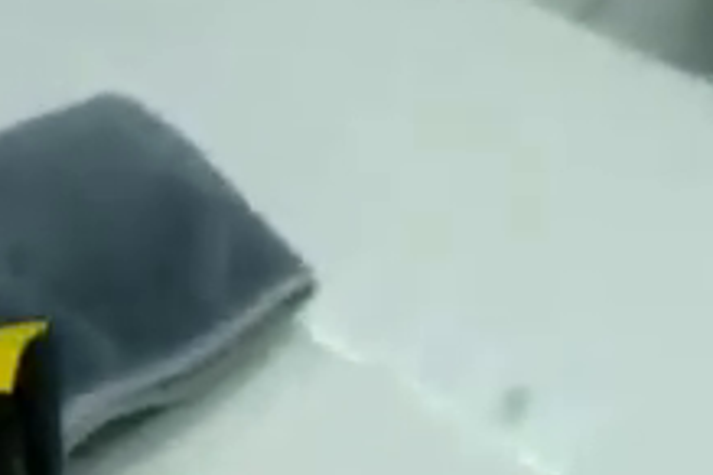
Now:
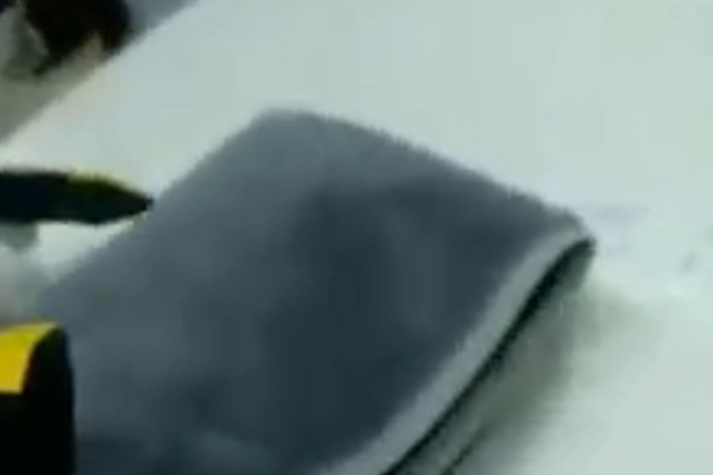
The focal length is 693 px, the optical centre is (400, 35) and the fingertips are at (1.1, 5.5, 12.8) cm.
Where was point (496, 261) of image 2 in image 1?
[263, 275]
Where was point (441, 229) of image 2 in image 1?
[234, 236]
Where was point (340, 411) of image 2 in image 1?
[151, 322]
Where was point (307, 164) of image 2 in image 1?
[158, 150]
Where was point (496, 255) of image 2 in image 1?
[265, 273]
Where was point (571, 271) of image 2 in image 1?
[300, 300]
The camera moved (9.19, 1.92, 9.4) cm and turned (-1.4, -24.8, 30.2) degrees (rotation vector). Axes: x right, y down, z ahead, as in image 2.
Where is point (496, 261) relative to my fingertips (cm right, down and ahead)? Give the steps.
Same point in image 1: (263, 275)
Lens distortion: noticeable, but triangulation still works here
With the camera's turn undone = (263, 275) rotated by (1.4, 24.8, -30.2) degrees = (697, 225)
Shift in x = 697 - 496 = 201 px
Pixels from centre = 697 - 400 = 297 px
Depth = (focal length * move right - pixels from centre * move ahead) / shift = (693 * 9.19 - 297 * 9.4) / 201 = (6368.67 - 2791.8) / 201 = 3576.87 / 201 = 17.8 cm
Right of the camera ~ 2.6 cm
Down from the camera ~ 6.1 cm
From the fingertips = (right, down, depth) - fingertips = (2.6, 6.1, 17.8) - (1.1, 5.5, 12.8) = (1.5, 0.6, 5.0) cm
Would the fingertips close on that exact spot? no
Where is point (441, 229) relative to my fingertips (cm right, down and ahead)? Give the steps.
Same point in image 1: (234, 236)
Lens distortion: small
With the camera's turn undone = (234, 236) rotated by (1.4, 24.8, -30.2) degrees = (648, 200)
Shift in x = 648 - 441 = 207 px
Pixels from centre = 648 - 400 = 248 px
Depth = (focal length * move right - pixels from centre * move ahead) / shift = (693 * 9.19 - 248 * 9.4) / 207 = (6368.67 - 2331.2) / 207 = 4037.47 / 207 = 19.5 cm
Right of the camera = (x - centre x) * depth / focal length = (441 - 400) * 19.5 / 693 = 1.2 cm
Down from the camera = (y - centre y) * depth / focal length = (229 - 35) * 19.5 / 693 = 5.5 cm
From the fingertips = (right, down, depth) - fingertips = (1.2, 5.5, 19.5) - (1.1, 5.5, 12.8) = (0.1, 0.0, 6.7) cm
Would the fingertips close on that exact spot? no
